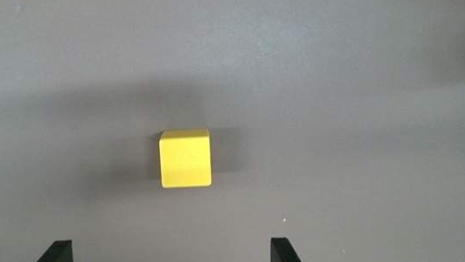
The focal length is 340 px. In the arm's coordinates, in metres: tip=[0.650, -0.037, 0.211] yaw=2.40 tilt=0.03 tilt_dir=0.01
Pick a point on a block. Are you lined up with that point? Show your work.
Block: at (185, 157)
Spot straight below the gripper: (185, 160)
Gap right in the image ~ 0.000 m
Gap up in the image ~ 0.003 m
Image right, in the arm's axes = (cos(yaw), sin(yaw)) = (cos(2.40), sin(2.40)) = (-0.737, 0.675)
Image up, in the arm's axes = (-sin(yaw), cos(yaw)) = (-0.675, -0.737)
Move = gap right * image right + gap up * image up = 0.000 * (-0.737, 0.675) + 0.003 * (-0.675, -0.737) = (-0.002, -0.002) m
Goal = tip + move = (0.650, -0.037) + (-0.002, -0.002) = (0.648, -0.039) m
Length of the move = sqrt((-0.002)**2 + (-0.002)**2) = 0.003 m
Lined up (within 0.02 m)? 0.003 < 0.02, so yes
